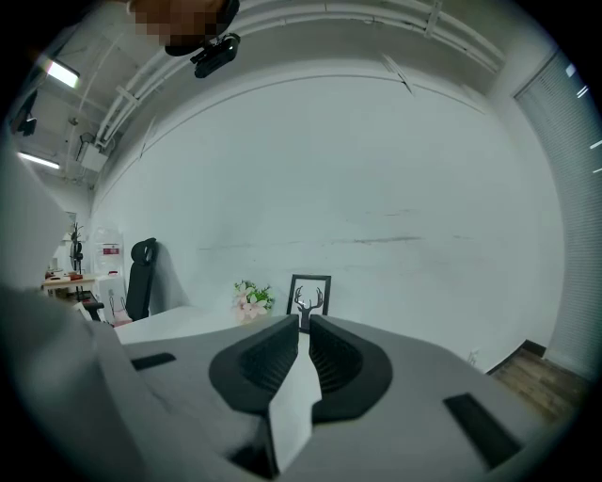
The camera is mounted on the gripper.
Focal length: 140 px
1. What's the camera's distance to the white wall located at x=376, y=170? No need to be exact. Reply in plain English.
The white wall located at x=376, y=170 lies at roughly 531 millimetres from the camera.
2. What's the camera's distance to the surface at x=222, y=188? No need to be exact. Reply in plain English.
The surface at x=222, y=188 lies at roughly 636 millimetres from the camera.
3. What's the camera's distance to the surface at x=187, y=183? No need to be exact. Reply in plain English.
The surface at x=187, y=183 lies at roughly 685 millimetres from the camera.
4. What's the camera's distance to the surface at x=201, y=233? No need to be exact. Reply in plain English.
The surface at x=201, y=233 lies at roughly 638 millimetres from the camera.
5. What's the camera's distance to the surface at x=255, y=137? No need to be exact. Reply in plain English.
The surface at x=255, y=137 lies at roughly 631 millimetres from the camera.
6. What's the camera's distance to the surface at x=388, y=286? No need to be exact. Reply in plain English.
The surface at x=388, y=286 lies at roughly 493 millimetres from the camera.
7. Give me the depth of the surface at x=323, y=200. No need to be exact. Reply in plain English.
The surface at x=323, y=200 appears at a camera distance of 557 millimetres.
